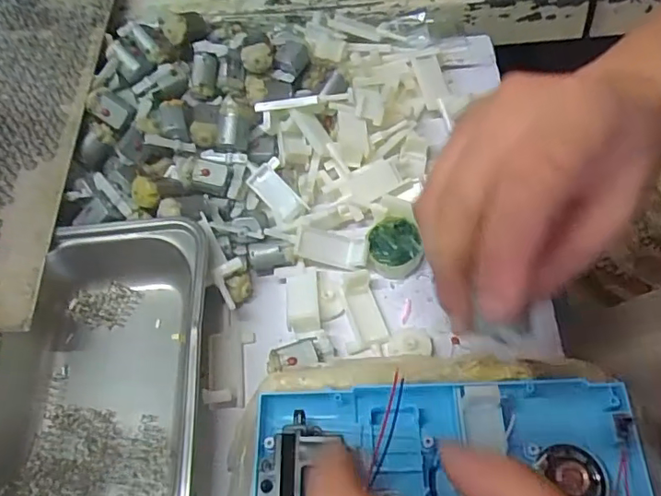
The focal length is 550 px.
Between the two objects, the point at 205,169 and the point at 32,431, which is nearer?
the point at 32,431

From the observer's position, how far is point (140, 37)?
14.45 inches

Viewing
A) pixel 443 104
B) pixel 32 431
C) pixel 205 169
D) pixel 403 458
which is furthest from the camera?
pixel 443 104

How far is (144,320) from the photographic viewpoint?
1.032 feet

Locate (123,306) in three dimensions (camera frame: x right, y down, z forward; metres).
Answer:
(-0.121, 0.034, 0.319)

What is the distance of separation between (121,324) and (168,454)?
8.2 centimetres

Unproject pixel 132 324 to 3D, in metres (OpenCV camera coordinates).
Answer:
(-0.114, 0.044, 0.315)

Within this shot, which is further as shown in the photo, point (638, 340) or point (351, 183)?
point (638, 340)

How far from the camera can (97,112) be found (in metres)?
0.35

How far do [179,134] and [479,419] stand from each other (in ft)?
0.79

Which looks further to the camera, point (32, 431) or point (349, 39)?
point (349, 39)

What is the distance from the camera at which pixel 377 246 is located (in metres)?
0.31

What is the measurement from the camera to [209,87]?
1.194ft

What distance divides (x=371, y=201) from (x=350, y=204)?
1.4 centimetres

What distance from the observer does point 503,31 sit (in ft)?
1.43

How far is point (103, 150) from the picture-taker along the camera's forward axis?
348 millimetres

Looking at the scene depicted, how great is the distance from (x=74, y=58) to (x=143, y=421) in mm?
241

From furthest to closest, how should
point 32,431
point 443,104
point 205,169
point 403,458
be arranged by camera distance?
1. point 443,104
2. point 205,169
3. point 32,431
4. point 403,458

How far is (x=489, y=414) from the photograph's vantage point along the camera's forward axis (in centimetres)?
23.8

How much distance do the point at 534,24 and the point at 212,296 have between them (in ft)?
1.08

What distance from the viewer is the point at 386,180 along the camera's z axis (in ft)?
1.08

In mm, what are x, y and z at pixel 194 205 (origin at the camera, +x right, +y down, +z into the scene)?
(-79, -25, 319)
